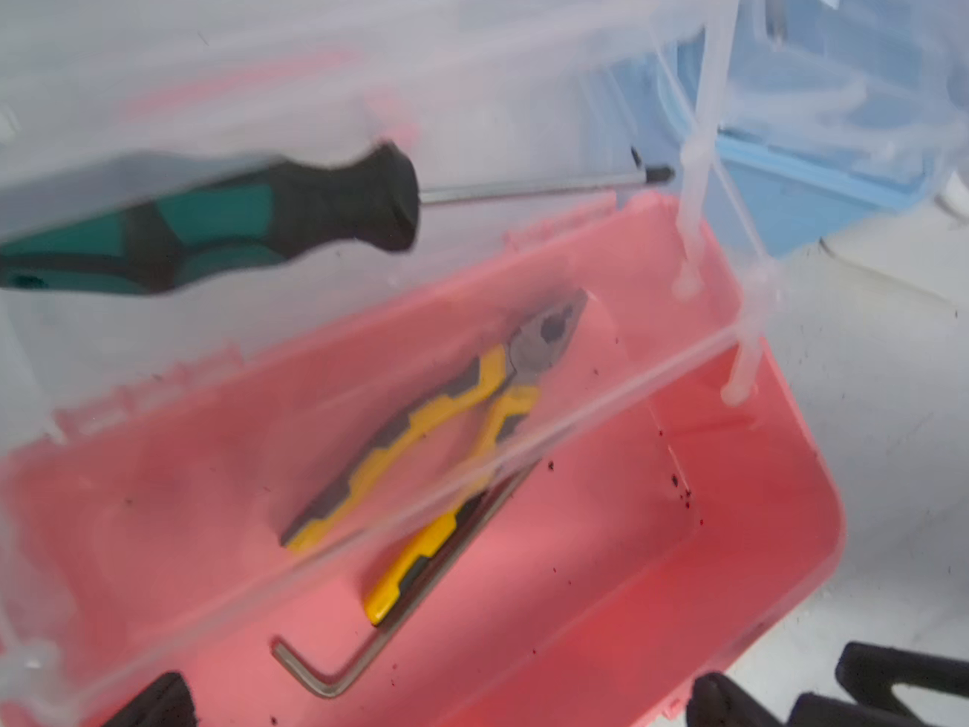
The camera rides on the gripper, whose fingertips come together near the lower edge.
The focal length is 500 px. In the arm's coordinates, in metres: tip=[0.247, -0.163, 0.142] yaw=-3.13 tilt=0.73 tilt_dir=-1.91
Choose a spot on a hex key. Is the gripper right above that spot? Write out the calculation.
Hex key: at (330, 690)
Going straight down, the gripper lands at: (361, 609)
Offset right in the picture ≈ -0.011 m
Offset up in the picture ≈ -0.030 m
Picture right, in the arm's axes = (cos(yaw), sin(yaw)) = (cos(-3.13), sin(-3.13)) = (-1.000, -0.012)
Picture up, in the arm's axes = (-sin(yaw), cos(yaw)) = (0.012, -1.000)
Move = offset right × picture right + offset up × picture up = -0.011 × (-1.000, -0.012) + (-0.030) × (0.012, -1.000) = (0.011, 0.030) m
New position = tip + move = (0.247, -0.163) + (0.011, 0.030) = (0.258, -0.133) m
Length of the move = √(0.011² + 0.030²) = 0.032 m
Lined up (within 0.02 m)? 0.032 ≥ 0.02, so no
